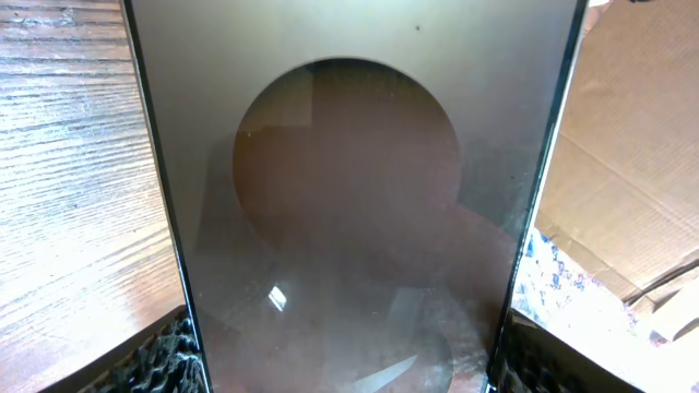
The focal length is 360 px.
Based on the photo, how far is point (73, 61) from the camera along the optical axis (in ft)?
0.438

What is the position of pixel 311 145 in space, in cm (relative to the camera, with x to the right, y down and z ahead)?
(-0.7, -1.0, 6.7)

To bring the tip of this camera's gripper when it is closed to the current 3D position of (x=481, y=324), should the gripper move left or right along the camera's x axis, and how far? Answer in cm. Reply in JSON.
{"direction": "right", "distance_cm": 3.2}

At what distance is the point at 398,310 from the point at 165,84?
6.7 centimetres

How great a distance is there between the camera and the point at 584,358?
0.065 meters

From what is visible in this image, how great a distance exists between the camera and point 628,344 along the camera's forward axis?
0.844 meters

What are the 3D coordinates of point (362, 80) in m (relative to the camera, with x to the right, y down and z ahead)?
(0.002, -0.020, 0.062)

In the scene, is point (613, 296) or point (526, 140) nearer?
point (526, 140)

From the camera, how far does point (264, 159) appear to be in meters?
0.069

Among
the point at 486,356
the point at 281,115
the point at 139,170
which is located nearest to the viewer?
the point at 281,115

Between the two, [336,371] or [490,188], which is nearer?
[490,188]

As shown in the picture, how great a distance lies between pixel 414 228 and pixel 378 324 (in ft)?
0.090

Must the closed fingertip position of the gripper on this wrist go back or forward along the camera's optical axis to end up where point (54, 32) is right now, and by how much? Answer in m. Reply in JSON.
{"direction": "forward", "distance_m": 0.028}

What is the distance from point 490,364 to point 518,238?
0.123ft

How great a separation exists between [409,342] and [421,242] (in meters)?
0.029

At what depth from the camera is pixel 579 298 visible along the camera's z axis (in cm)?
88.8

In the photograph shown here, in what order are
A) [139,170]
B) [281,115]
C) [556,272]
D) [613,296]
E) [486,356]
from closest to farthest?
1. [281,115]
2. [486,356]
3. [139,170]
4. [613,296]
5. [556,272]

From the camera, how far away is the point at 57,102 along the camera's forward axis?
0.139 metres

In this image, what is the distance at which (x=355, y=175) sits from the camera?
7.0cm

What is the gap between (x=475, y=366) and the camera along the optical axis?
0.295 feet

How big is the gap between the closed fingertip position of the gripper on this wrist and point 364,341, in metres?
0.009

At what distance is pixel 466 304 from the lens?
0.081 meters

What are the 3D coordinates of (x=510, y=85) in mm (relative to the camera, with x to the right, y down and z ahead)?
(28, -19, 61)

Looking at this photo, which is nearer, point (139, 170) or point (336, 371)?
point (336, 371)

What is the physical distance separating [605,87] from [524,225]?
829 mm

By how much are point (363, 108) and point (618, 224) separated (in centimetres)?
92.2

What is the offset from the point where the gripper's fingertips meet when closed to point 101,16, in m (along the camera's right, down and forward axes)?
(-0.091, -0.100, 0.034)
